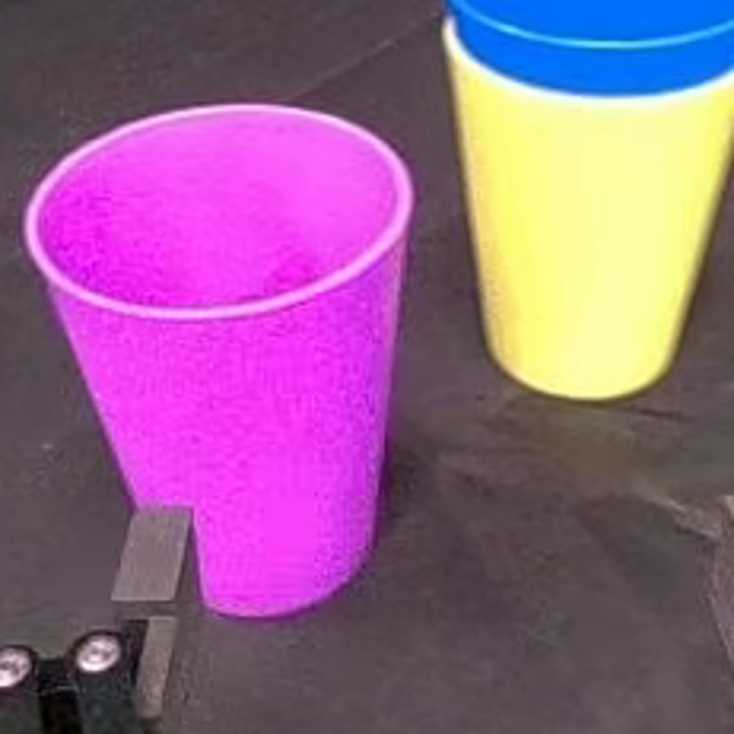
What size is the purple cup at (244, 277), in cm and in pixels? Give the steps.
True span ~ 9.3 cm
Endpoints: (175, 111), (363, 560)
Apparent span = sqrt((363 - 175)**2 + (560 - 111)**2) = 487 px
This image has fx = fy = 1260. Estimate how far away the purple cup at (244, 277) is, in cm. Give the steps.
Depth = focal length * true span / apparent span = 1260 * 9.3 / 487 = 24.1 cm
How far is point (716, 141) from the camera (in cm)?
24.4
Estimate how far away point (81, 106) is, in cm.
40.7
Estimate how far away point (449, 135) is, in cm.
38.6
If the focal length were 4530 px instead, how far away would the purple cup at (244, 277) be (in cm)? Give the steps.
Depth = focal length * true span / apparent span = 4530 * 9.3 / 487 = 86.5 cm
